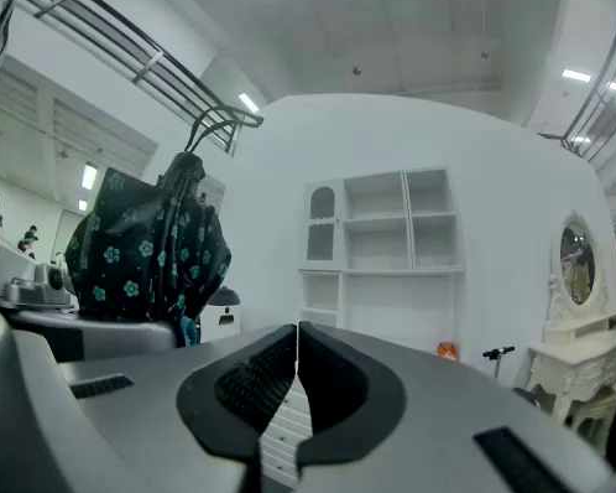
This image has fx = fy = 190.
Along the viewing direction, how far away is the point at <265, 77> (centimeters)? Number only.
327.9
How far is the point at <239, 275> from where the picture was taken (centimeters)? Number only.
188.3
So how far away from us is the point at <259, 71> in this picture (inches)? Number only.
123.6
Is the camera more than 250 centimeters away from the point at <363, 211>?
No
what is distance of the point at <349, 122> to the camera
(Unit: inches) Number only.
66.9
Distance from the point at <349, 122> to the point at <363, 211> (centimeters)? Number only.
104.9
